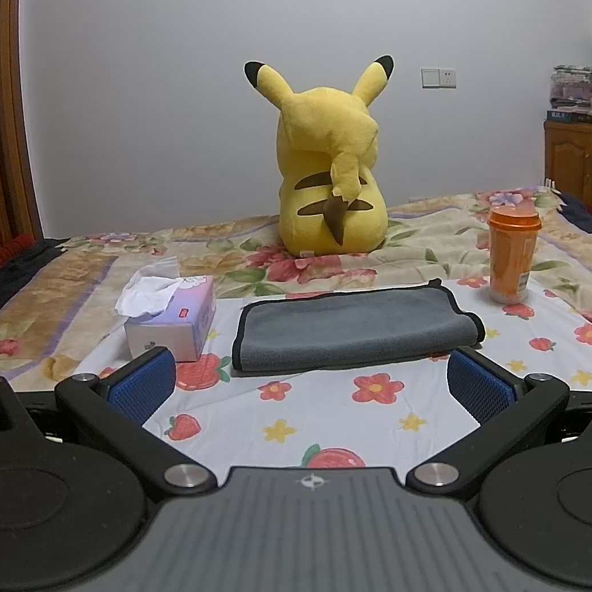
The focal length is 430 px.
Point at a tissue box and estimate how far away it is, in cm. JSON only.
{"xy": [172, 320], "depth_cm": 47.8}
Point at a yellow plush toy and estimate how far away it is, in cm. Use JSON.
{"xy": [331, 177], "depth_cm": 85.6}
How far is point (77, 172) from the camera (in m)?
1.739
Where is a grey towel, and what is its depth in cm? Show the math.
Pixel: (356, 331)
Opposite edges: (232, 343), (475, 314)
Size in the image = sqrt((475 - 232)**2 + (343 - 314)**2) = 245 px
True size ~ 29.8 cm
Distance from the camera = focal length * true size / size in the image = 430 * 29.8 / 245 = 52.3 cm
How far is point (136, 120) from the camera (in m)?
1.702
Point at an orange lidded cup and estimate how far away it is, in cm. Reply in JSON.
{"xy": [513, 254], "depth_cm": 55.6}
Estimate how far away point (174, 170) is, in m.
1.794
